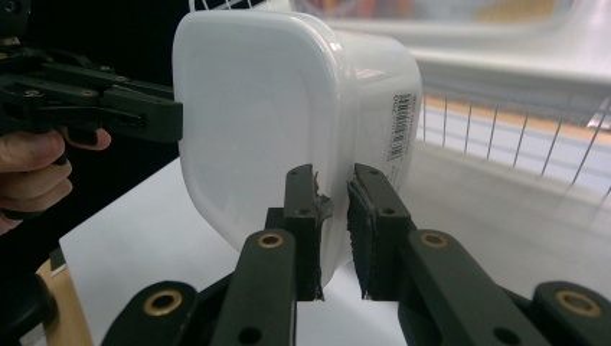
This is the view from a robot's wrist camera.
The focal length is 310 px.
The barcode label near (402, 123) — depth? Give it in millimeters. 138
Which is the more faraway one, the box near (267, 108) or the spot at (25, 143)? spot at (25, 143)
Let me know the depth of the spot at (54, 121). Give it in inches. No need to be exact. 6
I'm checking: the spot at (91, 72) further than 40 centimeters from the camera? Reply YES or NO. NO
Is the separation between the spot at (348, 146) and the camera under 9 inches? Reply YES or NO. YES
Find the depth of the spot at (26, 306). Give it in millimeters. 367
